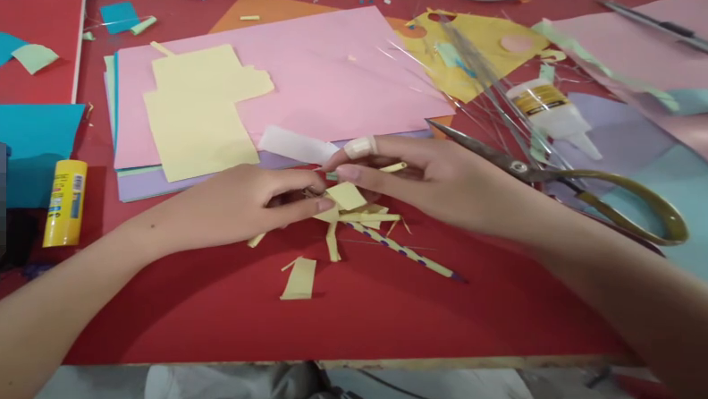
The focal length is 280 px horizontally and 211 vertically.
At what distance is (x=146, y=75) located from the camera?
9.05 inches

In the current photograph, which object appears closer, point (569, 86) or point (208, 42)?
point (208, 42)

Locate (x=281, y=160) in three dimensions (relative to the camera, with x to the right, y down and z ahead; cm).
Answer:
(-6.1, -4.5, 24.7)

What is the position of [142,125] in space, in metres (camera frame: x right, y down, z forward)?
(-0.200, -0.094, 0.219)

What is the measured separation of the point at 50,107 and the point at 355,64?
1.091 ft

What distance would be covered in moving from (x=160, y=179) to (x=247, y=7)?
1.024 ft

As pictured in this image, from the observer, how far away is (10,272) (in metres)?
0.16

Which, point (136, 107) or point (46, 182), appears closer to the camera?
point (46, 182)

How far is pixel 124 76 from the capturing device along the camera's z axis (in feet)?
0.74

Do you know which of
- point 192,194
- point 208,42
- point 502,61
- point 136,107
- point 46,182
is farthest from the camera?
point 502,61

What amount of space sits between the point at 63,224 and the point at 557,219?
0.33 m

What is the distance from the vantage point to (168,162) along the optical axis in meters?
0.22

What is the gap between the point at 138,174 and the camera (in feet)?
0.68

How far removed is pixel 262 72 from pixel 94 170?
218 mm

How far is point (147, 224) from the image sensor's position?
0.14 metres

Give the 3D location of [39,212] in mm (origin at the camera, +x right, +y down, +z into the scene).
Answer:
(-270, 24, 177)

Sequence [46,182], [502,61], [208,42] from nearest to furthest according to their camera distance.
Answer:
[46,182], [208,42], [502,61]

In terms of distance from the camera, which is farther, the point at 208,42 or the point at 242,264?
the point at 208,42

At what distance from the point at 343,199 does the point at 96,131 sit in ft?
0.85

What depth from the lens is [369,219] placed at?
0.24 metres

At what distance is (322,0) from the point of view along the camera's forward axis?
322 mm

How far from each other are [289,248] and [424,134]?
18.6 centimetres

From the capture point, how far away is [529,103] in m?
0.32
